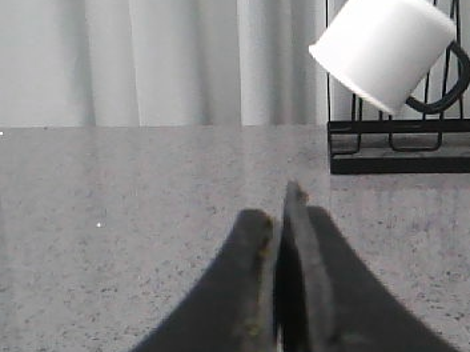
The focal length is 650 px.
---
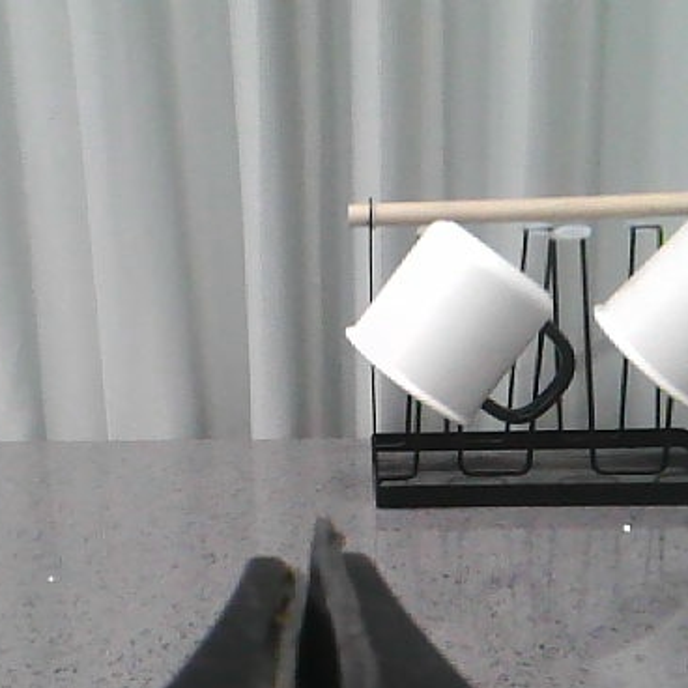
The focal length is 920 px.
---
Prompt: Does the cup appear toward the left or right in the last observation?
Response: right

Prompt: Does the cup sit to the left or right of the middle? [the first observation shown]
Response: right

